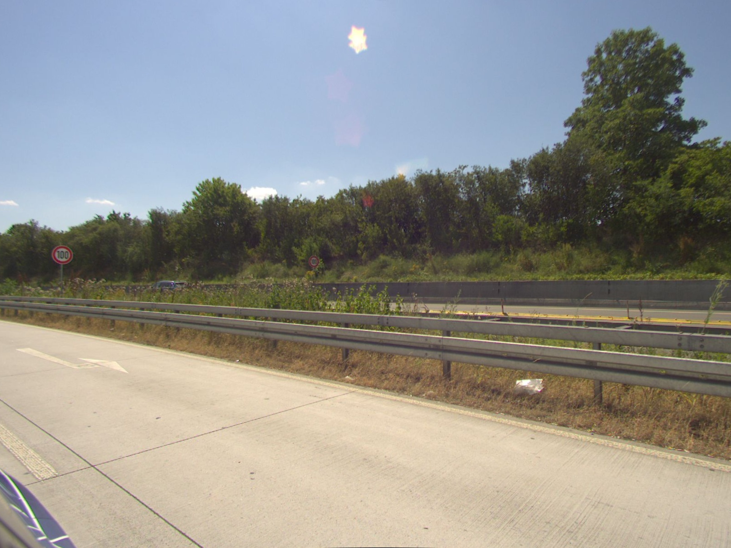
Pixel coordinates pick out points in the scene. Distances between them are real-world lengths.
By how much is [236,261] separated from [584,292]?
28627 mm

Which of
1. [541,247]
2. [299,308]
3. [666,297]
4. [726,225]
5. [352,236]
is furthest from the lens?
[352,236]

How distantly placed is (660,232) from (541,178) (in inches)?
265

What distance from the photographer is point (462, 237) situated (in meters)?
26.1

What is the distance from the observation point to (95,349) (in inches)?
411

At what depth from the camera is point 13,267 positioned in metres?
65.7

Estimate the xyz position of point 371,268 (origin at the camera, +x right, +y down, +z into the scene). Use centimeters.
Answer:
(37, -32, 2823)

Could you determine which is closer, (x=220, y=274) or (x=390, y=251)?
(x=390, y=251)

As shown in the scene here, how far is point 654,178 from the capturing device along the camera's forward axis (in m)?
21.5

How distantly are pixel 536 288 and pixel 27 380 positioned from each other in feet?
60.1

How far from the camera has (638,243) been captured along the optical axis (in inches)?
789

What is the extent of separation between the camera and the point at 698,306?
16265 millimetres

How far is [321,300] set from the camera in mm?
9873

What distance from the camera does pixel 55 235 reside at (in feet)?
195

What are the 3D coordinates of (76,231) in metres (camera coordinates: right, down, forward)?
(-36.47, -5.23, 59.24)

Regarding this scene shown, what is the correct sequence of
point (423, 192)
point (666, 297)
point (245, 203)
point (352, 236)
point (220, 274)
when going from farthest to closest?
point (245, 203) → point (220, 274) → point (352, 236) → point (423, 192) → point (666, 297)

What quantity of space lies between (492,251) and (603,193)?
5.90 meters

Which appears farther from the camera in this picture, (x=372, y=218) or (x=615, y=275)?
(x=372, y=218)

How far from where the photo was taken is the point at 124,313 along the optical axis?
42.3ft

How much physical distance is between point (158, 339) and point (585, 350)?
9523mm

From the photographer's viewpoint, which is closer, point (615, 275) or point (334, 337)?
point (334, 337)

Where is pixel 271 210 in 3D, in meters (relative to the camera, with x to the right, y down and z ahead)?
(-7.56, -4.99, 37.12)

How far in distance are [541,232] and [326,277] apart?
1286 centimetres
